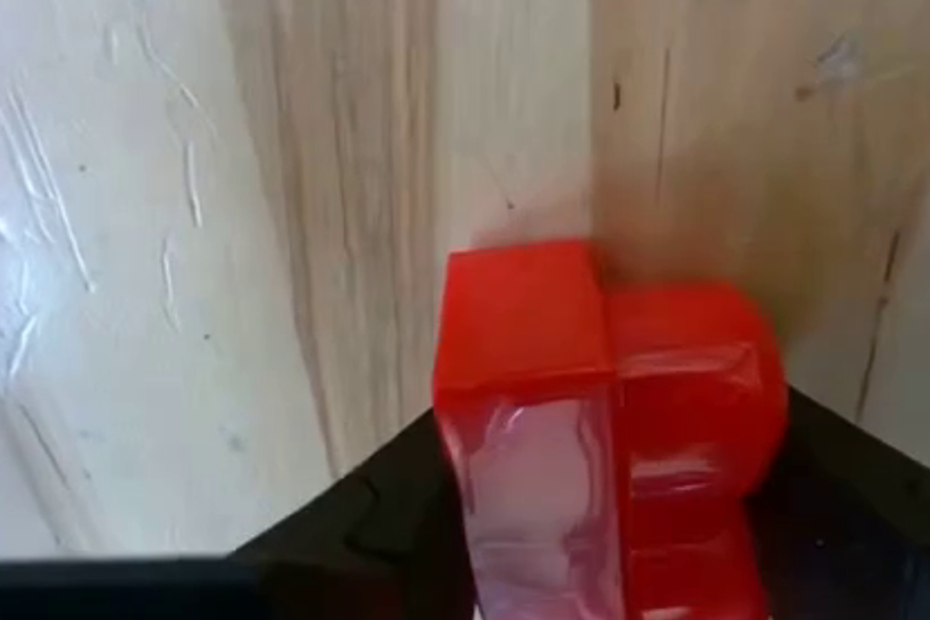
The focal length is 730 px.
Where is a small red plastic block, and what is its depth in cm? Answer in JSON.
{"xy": [609, 394], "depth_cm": 7.4}
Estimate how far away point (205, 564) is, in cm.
3.6
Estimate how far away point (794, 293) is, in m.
0.098
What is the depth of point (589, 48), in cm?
8.5
